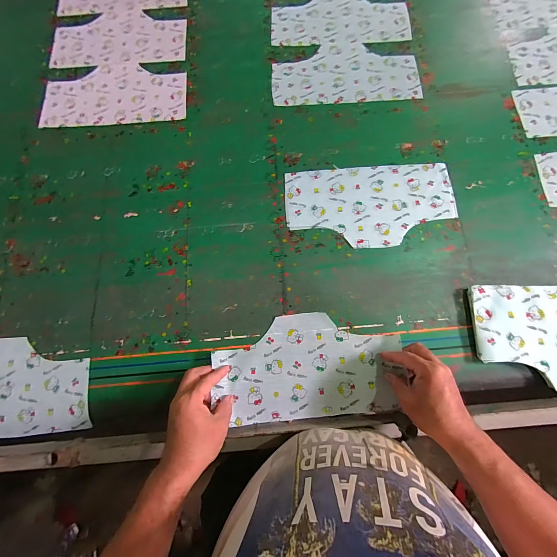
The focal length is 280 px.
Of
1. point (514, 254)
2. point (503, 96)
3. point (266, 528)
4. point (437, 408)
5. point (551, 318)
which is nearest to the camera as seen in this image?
point (266, 528)

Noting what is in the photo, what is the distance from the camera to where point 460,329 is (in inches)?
19.33

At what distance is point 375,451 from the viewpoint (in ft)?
1.152

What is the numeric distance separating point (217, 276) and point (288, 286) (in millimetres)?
133

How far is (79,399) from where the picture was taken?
19.77 inches

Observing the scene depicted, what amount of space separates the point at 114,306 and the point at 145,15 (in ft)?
2.422

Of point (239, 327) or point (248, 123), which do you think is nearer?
point (239, 327)

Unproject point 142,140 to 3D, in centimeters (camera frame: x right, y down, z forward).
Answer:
(-29.5, -30.1, 61.7)

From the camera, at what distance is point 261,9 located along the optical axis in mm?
702

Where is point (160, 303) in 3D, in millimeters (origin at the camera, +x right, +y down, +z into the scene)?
(-218, 46, 530)

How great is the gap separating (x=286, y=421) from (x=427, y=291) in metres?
0.339

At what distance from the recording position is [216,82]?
2.116 ft

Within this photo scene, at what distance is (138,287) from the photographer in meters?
0.539

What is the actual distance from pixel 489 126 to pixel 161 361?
0.817m

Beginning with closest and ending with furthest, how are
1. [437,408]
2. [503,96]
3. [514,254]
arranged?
[437,408], [514,254], [503,96]

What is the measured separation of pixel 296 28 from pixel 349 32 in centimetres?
13.0

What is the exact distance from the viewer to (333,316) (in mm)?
505

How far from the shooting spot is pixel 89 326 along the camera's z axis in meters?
0.530

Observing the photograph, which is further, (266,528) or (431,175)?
(431,175)

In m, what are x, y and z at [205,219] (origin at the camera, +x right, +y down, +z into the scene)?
(-0.144, -0.117, 0.563)

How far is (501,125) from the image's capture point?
1.937 feet

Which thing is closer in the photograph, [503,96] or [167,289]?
[167,289]

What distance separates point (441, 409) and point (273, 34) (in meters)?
0.861
